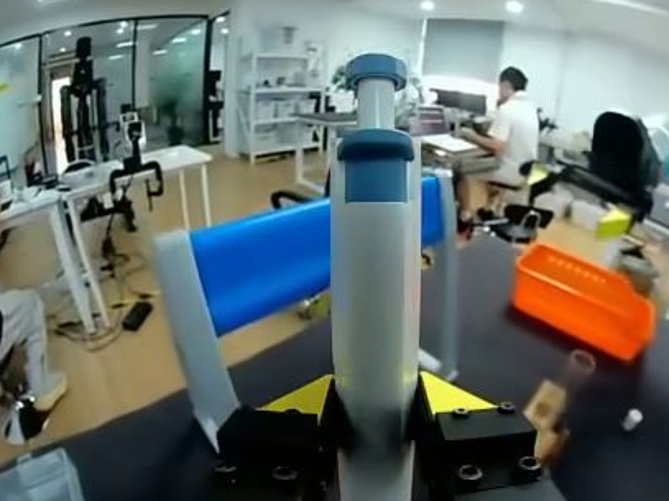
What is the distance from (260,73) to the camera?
167.26 inches

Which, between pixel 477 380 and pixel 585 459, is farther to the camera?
pixel 477 380

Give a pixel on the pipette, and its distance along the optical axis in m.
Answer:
[377, 263], 0.090 m

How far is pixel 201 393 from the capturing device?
0.209m

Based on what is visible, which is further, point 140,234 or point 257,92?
point 257,92

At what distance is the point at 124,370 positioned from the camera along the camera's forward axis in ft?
4.374

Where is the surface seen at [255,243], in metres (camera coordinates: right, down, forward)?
(-0.054, -0.004, 0.233)

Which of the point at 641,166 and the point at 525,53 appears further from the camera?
the point at 525,53

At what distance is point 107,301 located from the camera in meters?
1.751

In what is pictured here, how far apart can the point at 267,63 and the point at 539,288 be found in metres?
4.738

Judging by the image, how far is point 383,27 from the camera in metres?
5.103

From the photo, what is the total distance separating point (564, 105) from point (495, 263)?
4835 mm

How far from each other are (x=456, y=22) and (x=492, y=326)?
20.655 feet

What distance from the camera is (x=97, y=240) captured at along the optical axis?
2.387 m

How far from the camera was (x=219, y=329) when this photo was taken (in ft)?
0.723

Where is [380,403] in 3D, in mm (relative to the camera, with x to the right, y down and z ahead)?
(13, 46, 97)

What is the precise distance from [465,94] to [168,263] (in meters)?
6.004

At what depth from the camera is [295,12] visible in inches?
160.30
